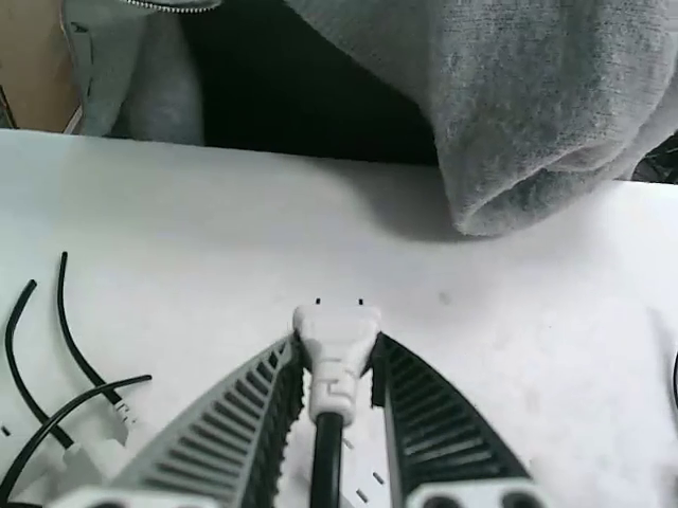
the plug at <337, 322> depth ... 13 cm.
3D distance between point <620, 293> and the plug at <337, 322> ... 28 cm.
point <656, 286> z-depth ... 34 cm.
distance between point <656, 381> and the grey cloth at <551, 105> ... 18 cm.
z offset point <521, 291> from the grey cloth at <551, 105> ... 5 cm.
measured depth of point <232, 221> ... 34 cm.
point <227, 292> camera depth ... 30 cm.
